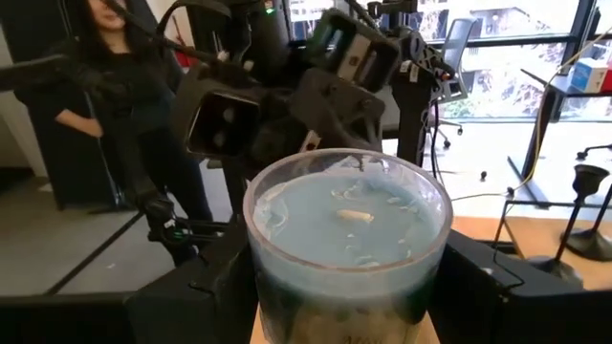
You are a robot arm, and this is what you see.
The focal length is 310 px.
distance from camera to pixel (596, 122)? Roughly is fine. -> 10 feet
how far is pixel (40, 257) from the jar at (346, 238) in real life
Roughly is fine. -> 9 feet
Does pixel (40, 257) appear closer to the camera than the jar at (346, 238) in this picture? Return a boolean. -> false
Report the depth value at pixel (492, 47). Roughly is fine. -> 10 feet
what is distance between pixel (473, 204) and pixel (492, 47)
Roughly is fine. -> 6 feet
